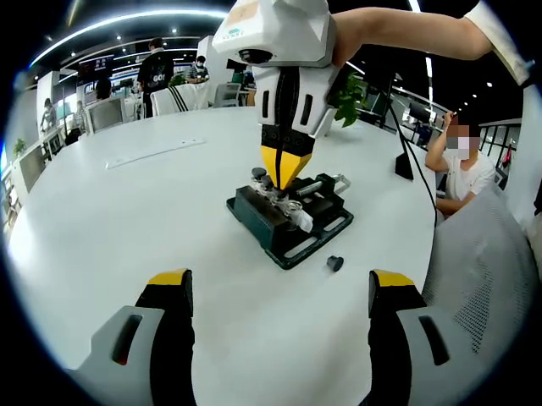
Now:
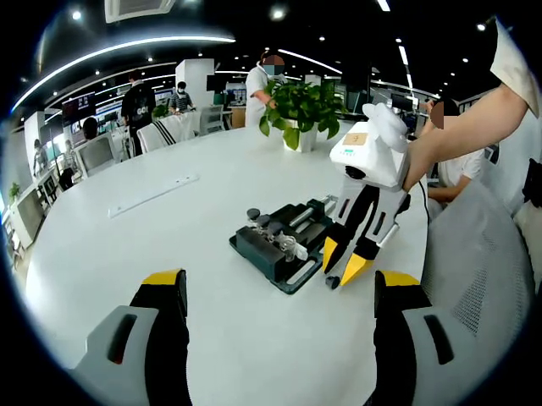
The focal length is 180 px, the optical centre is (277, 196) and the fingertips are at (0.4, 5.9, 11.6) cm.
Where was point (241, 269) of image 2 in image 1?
[236, 234]
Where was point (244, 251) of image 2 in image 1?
[241, 214]
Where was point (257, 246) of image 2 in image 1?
[258, 207]
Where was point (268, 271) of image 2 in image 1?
[264, 239]
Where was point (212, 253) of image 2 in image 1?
[208, 213]
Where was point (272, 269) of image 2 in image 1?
[270, 236]
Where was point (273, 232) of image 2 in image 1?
[277, 194]
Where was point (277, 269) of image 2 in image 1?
[276, 237]
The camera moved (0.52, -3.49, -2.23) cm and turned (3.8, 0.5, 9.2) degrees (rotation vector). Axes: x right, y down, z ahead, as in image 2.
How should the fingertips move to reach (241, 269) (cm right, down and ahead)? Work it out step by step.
In image 1: (236, 234)
Lens distortion: too large to triangulate
Estimated depth: about 23.6 cm
Right of the camera: about -5.0 cm
Down from the camera: about 10.3 cm
Offset = (right, down, depth) - fingertips = (-5.0, 10.3, 23.6) - (0.4, 5.9, 11.6) = (-5.4, 4.4, 12.0) cm
Between the fingers? no
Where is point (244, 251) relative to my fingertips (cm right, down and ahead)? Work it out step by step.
In image 1: (241, 214)
Lens distortion: too large to triangulate
Estimated depth: about 24.5 cm
Right of the camera: about -4.7 cm
Down from the camera: about 7.9 cm
Offset = (right, down, depth) - fingertips = (-4.7, 7.9, 24.5) - (0.4, 5.9, 11.6) = (-5.1, 2.0, 12.9) cm
Between the fingers? no
